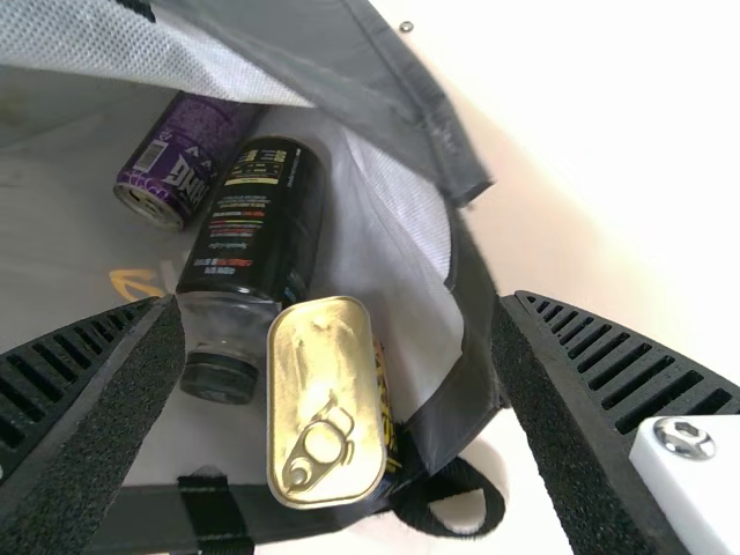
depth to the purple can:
30.5cm
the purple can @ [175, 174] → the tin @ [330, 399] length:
19.1cm
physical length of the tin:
10.0cm
